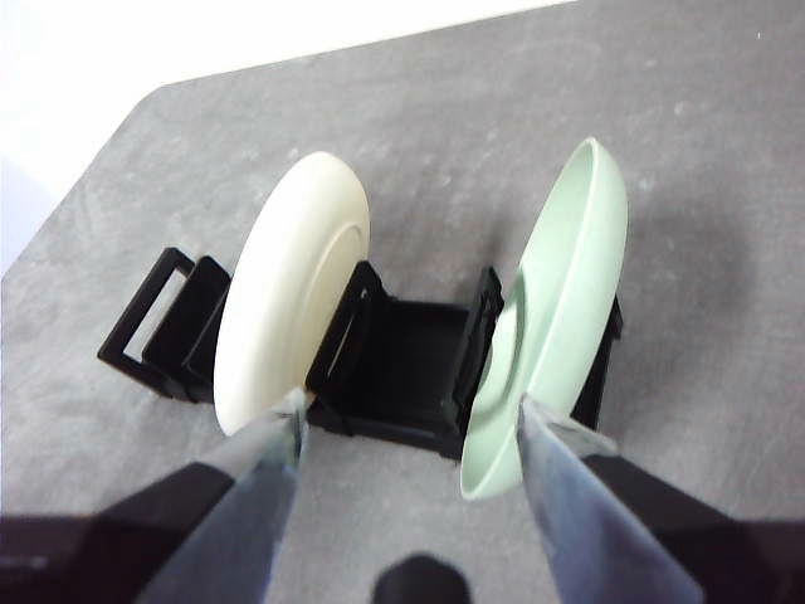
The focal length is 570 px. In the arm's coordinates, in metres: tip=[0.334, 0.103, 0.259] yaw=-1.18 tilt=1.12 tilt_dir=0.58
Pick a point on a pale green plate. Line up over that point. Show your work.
Pale green plate: at (555, 315)
Where the gripper would land: below the picture
Error right in the picture ≈ 0.034 m
Error up in the picture ≈ 0.069 m
Picture right, in the arm's axes = (cos(yaw), sin(yaw)) = (cos(-1.18), sin(-1.18)) = (0.381, -0.925)
Picture up, in the arm's axes = (-sin(yaw), cos(yaw)) = (0.925, 0.381)
Move = error right · picture right + error up · picture up = 0.034 · (0.381, -0.925) + 0.069 · (0.925, 0.381) = (0.077, -0.005) m
Goal = tip + move = (0.334, 0.103) + (0.077, -0.005) = (0.411, 0.098) m
Distance to move = √(0.077² + (-0.005)²) = 0.077 m
Already lined up (within 0.02 m)? 0.077 ≥ 0.02, so no
